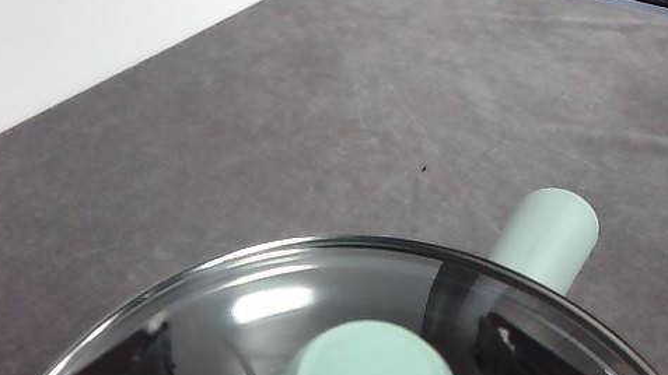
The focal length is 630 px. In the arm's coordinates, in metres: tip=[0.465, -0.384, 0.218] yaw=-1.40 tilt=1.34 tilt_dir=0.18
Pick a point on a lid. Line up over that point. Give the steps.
Lid: at (287, 311)
Where the gripper would land: (330, 336)
Error right in the picture ~ -0.015 m
Error up in the picture ~ 0.052 m
Picture right, in the arm's axes = (cos(yaw), sin(yaw)) = (cos(-1.40), sin(-1.40)) = (0.170, -0.985)
Picture up, in the arm's axes = (-sin(yaw), cos(yaw)) = (0.985, 0.170)
Move = error right * picture right + error up * picture up = -0.015 * (0.170, -0.985) + 0.052 * (0.985, 0.170) = (0.049, 0.024) m
New position = tip + move = (0.465, -0.384) + (0.049, 0.024) = (0.514, -0.360) m
Distance to move = sqrt(0.049**2 + 0.024**2) = 0.055 m
Lined up before the move (within 0.02 m)? 0.055 >= 0.02, so no
